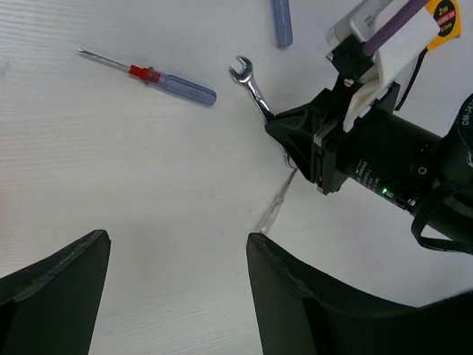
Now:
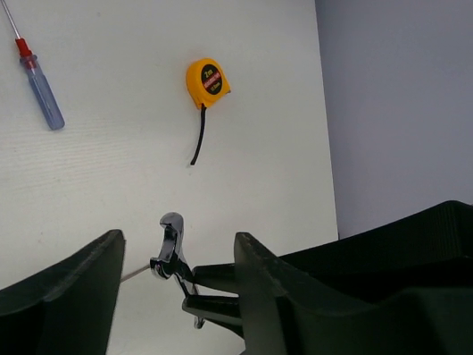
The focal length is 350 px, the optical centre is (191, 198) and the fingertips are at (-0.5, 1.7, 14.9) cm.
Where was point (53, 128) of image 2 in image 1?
[280, 44]
